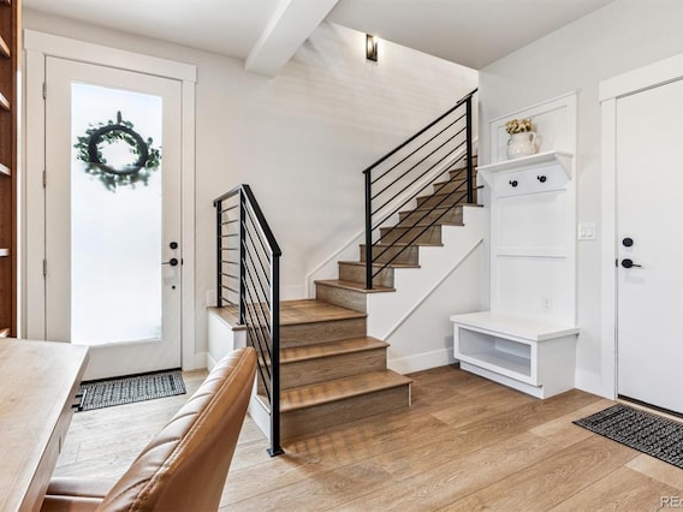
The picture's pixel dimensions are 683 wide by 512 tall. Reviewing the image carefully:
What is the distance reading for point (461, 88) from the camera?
4736 mm

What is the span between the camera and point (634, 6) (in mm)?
2530

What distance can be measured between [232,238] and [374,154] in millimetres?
1659

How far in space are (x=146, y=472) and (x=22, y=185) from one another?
125 inches

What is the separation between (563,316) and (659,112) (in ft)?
4.82

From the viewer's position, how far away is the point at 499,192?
3483 mm

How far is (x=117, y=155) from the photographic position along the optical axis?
305 cm

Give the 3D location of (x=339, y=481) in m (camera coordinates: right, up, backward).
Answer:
(-0.01, -1.00, -1.80)

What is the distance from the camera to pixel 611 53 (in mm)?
2653

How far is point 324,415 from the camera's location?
2.28m

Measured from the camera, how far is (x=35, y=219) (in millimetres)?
2843

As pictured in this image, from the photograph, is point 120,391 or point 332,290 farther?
point 332,290

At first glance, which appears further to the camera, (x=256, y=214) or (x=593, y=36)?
(x=593, y=36)

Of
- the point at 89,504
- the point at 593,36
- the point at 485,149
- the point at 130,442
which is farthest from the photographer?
the point at 485,149

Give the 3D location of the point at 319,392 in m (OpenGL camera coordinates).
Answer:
(-0.13, -0.80, -2.39)

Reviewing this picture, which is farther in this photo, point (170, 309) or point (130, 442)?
point (170, 309)

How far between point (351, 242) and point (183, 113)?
1845 mm

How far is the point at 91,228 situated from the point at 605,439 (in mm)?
3546

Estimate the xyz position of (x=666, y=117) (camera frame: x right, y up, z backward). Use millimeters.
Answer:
(1966, 839, -2381)

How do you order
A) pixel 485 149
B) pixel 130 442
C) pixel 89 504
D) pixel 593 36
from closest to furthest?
1. pixel 89 504
2. pixel 130 442
3. pixel 593 36
4. pixel 485 149

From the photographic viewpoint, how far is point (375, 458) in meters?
1.97

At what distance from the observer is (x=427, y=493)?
66.7 inches

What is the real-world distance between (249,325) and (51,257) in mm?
1555
